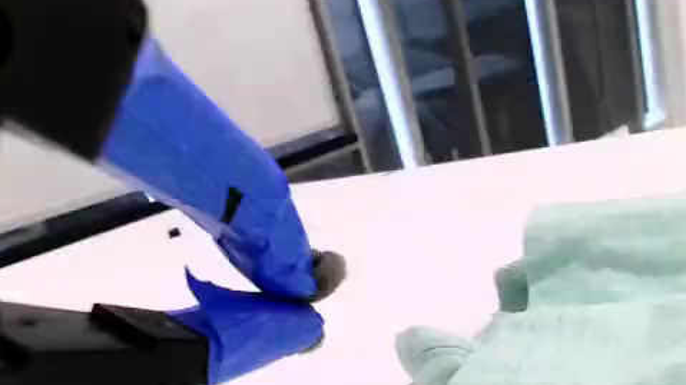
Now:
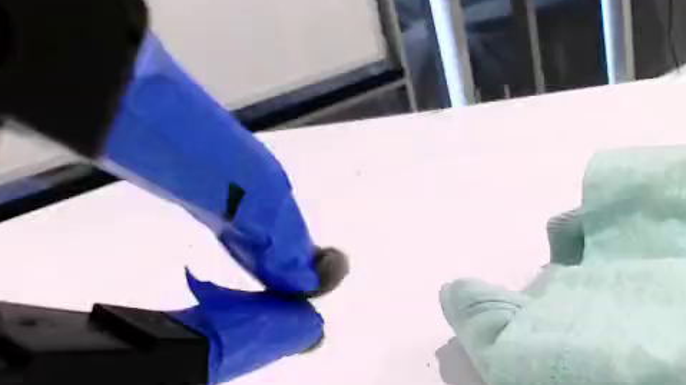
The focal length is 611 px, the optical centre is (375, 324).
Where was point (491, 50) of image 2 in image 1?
[439, 117]
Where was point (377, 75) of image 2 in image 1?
[331, 140]
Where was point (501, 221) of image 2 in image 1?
[453, 271]
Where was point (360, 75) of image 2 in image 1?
[314, 140]
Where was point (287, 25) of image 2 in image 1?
[244, 93]
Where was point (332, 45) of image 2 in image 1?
[289, 112]
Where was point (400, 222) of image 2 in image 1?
[356, 274]
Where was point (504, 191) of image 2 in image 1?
[454, 243]
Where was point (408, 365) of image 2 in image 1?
out of view
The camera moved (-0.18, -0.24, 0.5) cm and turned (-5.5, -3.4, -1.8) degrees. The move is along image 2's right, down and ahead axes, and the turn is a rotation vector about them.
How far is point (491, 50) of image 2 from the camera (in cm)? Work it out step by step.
In image 1: (439, 117)
Lens distortion: too large to triangulate
Depth by eye: about 193.4 cm
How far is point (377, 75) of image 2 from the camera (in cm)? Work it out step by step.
In image 1: (331, 140)
Lens distortion: too large to triangulate
Depth by eye: about 148.1 cm
